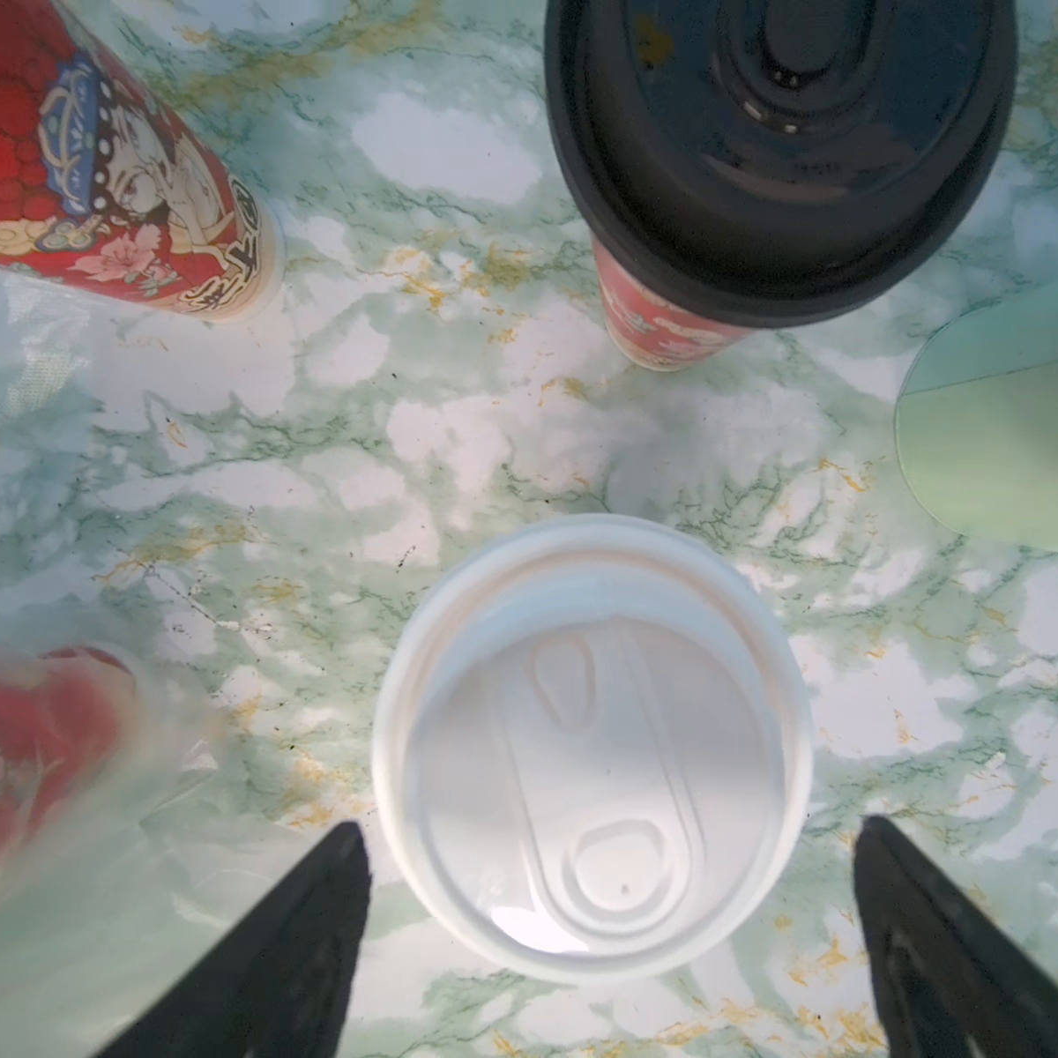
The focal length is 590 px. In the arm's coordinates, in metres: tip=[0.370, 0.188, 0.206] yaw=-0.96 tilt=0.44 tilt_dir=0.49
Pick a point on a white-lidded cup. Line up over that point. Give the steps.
White-lidded cup: pixel (652, 853)
Where the gripper would land: (574, 618)
Offset right in the image ≈ 0.012 m
Offset up in the image ≈ -0.013 m
Image right, in the arm's axes = (cos(yaw), sin(yaw)) = (cos(-0.96), sin(-0.96)) = (0.574, -0.819)
Image up, in the arm's axes = (-sin(yaw), cos(yaw)) = (0.819, 0.574)
Move = offset right × image right + offset up × image up = 0.012 × (0.574, -0.819) + (-0.013) × (0.819, 0.574) = (-0.004, -0.017) m
Target = tip + move = (0.370, 0.188) + (-0.004, -0.017) = (0.366, 0.171) m
Distance to move = √((-0.004)² + (-0.017)²) = 0.017 m
Already lined up (within 0.02 m)? 0.017 < 0.02, so yes
